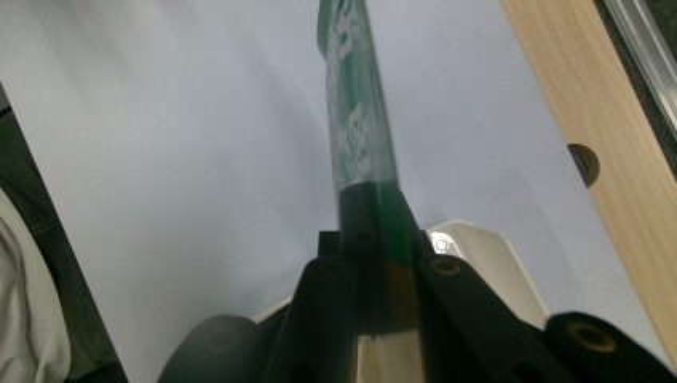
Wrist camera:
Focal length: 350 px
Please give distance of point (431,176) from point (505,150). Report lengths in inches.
2.9 inches.
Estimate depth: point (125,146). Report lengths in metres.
0.358 metres.
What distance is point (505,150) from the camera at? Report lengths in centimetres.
33.5 centimetres.
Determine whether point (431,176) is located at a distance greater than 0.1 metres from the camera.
Yes.
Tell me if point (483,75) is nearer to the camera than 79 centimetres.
Yes.
